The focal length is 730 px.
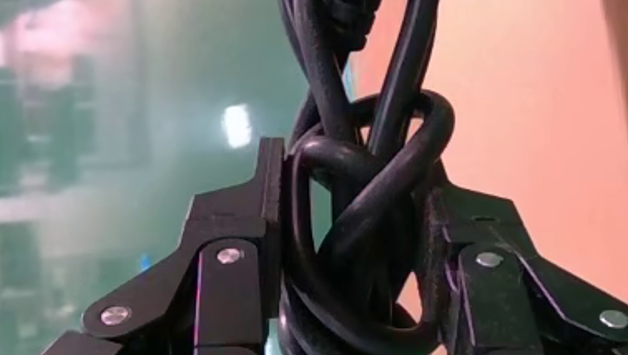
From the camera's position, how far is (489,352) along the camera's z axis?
0.102 meters

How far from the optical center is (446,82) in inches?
16.34

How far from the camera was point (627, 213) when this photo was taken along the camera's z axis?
31.2 centimetres

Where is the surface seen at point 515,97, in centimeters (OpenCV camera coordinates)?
(10.3, -4.1, 36.9)

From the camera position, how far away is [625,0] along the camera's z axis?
0.988 feet

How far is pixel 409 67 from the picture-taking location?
0.489 ft

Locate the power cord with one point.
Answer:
(364, 186)

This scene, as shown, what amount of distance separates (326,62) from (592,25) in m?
0.207

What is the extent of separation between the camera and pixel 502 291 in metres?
0.114

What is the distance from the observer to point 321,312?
14.5cm

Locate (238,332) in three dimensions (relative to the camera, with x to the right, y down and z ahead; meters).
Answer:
(-0.011, 0.022, 0.103)

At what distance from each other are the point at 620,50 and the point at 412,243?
19.5cm

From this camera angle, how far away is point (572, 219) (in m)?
0.343
